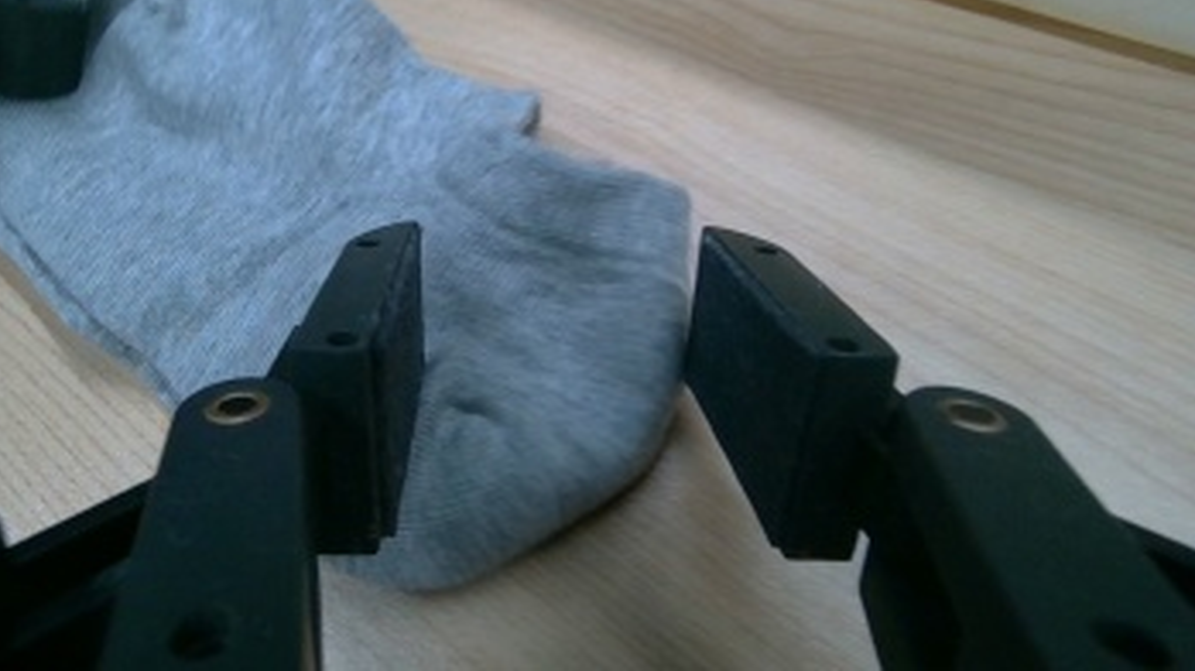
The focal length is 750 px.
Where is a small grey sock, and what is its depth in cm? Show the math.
Position in the image: (261, 131)
Edges: (193, 391), (467, 81)
Size in the image = sqrt((467 - 193)^2 + (391 - 81)^2) = 414 px
Physical size ≈ 7.2 cm
Distance from the camera = focal length * physical size / size in the image = 750 * 7.2 / 414 = 13.0 cm
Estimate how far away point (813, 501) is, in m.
0.07
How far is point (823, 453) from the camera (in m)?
0.07
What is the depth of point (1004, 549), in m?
0.05
